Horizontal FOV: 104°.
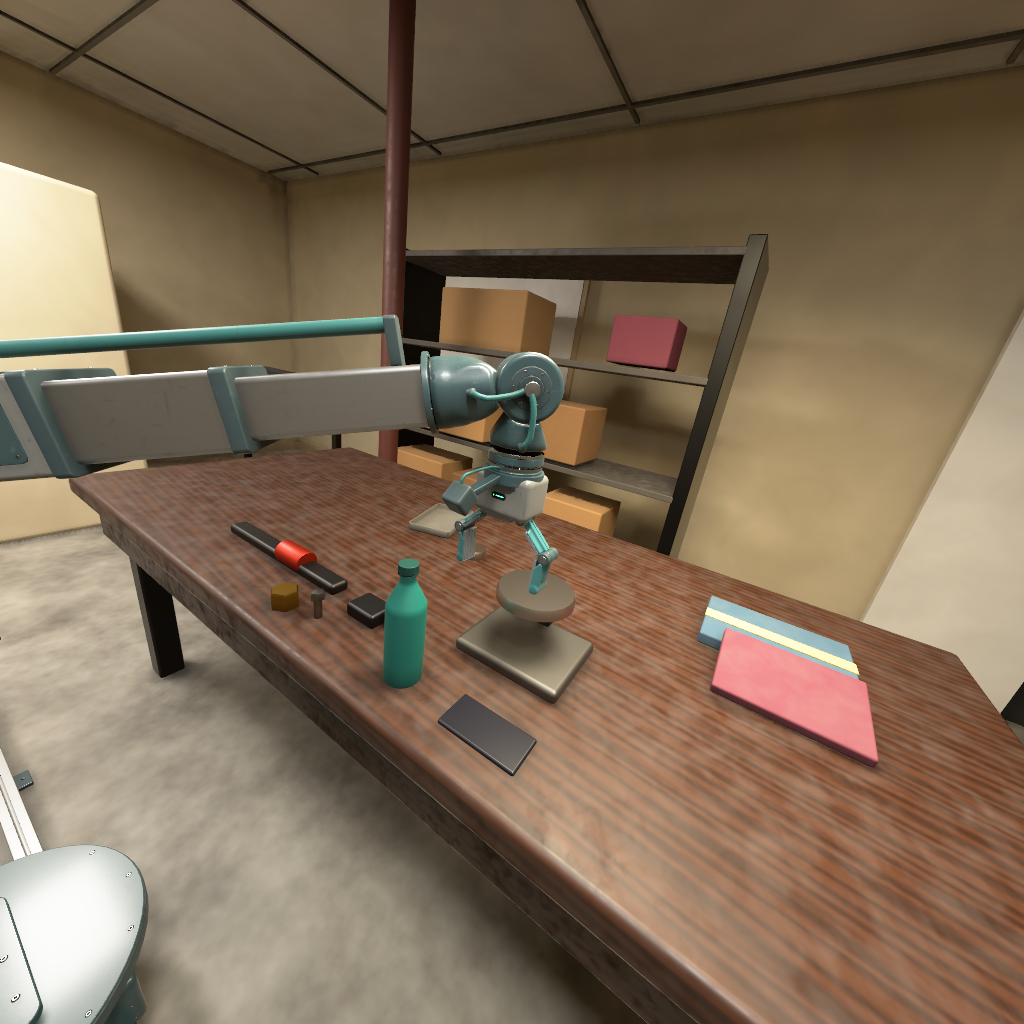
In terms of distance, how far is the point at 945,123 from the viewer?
1721mm

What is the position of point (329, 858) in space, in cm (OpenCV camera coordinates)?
(-49.2, 93.4, 107.1)

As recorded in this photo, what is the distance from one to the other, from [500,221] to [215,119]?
2283 millimetres

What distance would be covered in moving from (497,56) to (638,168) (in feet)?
3.080

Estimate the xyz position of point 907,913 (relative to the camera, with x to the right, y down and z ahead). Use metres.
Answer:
(0.455, 0.462, 0.458)

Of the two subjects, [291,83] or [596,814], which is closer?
[596,814]

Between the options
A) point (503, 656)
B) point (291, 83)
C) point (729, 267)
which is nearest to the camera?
point (503, 656)

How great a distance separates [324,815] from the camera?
1166mm

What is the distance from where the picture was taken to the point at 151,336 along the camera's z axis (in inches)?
14.51

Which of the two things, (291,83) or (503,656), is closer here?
(503,656)

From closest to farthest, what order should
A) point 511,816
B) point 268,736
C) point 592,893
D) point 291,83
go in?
point 592,893, point 511,816, point 268,736, point 291,83

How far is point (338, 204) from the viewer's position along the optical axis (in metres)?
3.679

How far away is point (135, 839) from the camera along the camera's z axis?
105.1cm

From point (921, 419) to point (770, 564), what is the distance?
1014mm

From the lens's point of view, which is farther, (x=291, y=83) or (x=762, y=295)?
(x=291, y=83)

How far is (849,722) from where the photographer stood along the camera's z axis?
68.7 centimetres

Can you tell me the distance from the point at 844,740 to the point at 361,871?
117.9 cm

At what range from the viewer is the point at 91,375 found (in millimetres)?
395

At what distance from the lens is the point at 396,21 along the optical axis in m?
1.533

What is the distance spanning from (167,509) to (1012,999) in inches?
68.58

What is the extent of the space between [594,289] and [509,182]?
1.016 metres

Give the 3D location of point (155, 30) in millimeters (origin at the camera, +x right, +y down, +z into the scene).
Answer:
(-1904, -2571, 2123)

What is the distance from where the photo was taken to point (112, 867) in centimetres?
81.0
